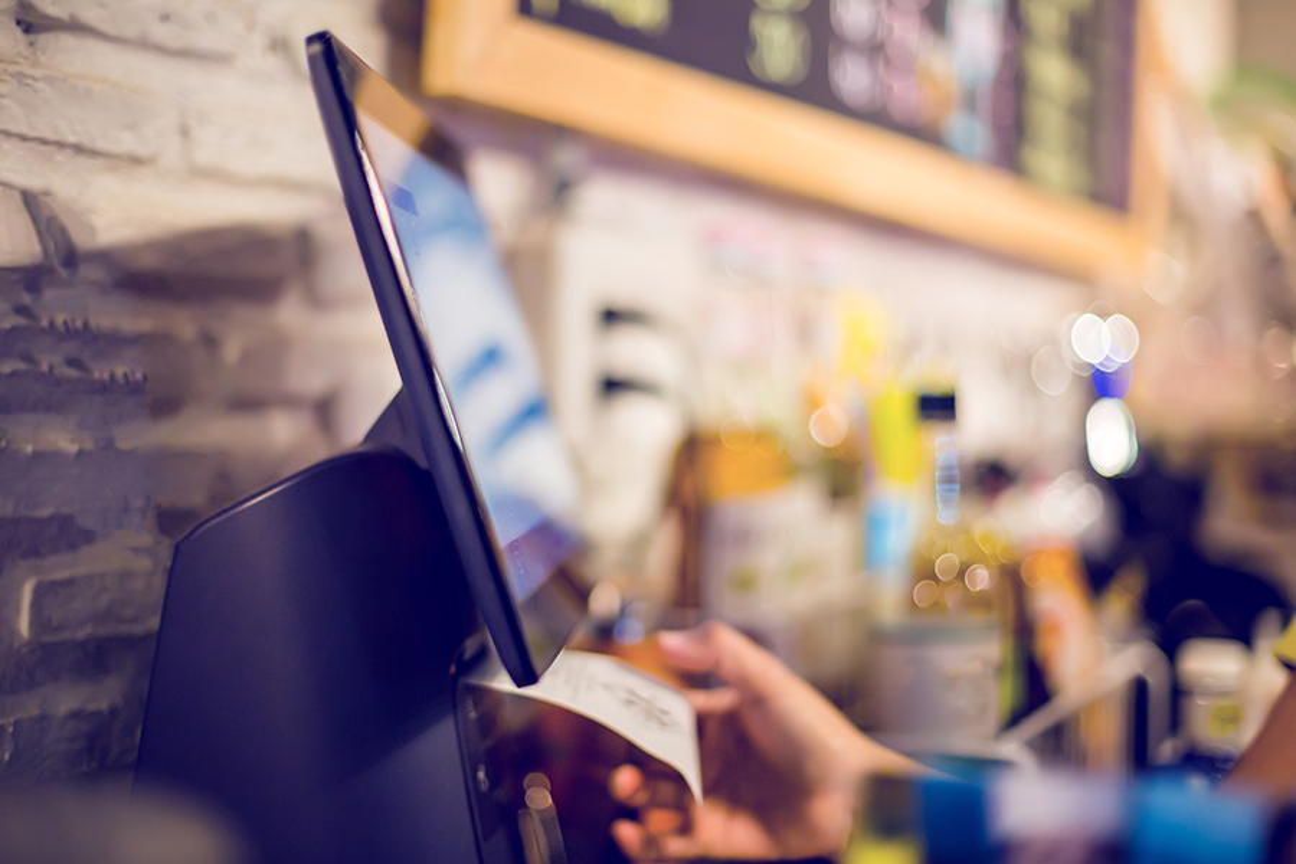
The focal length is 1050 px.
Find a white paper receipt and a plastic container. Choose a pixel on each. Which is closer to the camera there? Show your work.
White paper receipt: pixel (618, 706), depth ~ 48.6 cm
Plastic container: pixel (1211, 702), depth ~ 85.7 cm
Comparison: 48.6 < 85.7
Closer: white paper receipt
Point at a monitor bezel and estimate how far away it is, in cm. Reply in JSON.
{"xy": [422, 366], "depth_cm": 39.2}
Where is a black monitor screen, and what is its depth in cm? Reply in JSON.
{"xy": [458, 362], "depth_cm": 46.7}
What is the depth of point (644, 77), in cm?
89.0
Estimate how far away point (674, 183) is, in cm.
102.9
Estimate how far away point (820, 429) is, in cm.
107.0
